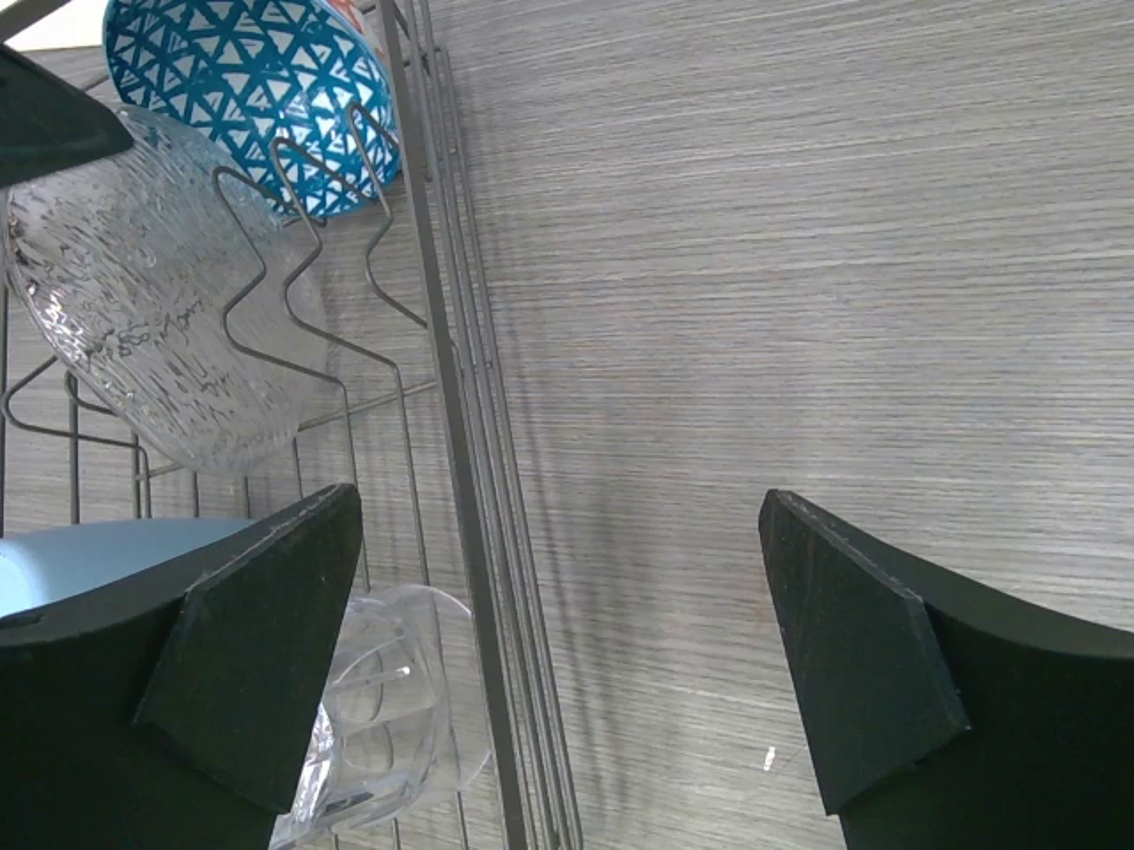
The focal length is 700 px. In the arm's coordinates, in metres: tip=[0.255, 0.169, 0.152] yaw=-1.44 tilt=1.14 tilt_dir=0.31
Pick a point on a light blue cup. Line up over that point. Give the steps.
Light blue cup: pixel (54, 565)
Where the gripper would land: (690, 543)
Gap right in the picture ~ -0.170 m
Gap up in the picture ~ -0.011 m
Picture right, in the arm's axes = (cos(yaw), sin(yaw)) = (cos(-1.44), sin(-1.44)) = (0.130, -0.991)
Picture up, in the arm's axes = (-sin(yaw), cos(yaw)) = (0.991, 0.130)
Move = gap right * picture right + gap up * picture up = -0.170 * (0.130, -0.991) + (-0.011) * (0.991, 0.130) = (-0.033, 0.167) m
New position = tip + move = (0.255, 0.169) + (-0.033, 0.167) = (0.222, 0.336) m
Distance to move = sqrt((-0.033)**2 + 0.167**2) = 0.170 m
Lined up to begin with (within 0.02 m)? 0.170 >= 0.02, so no
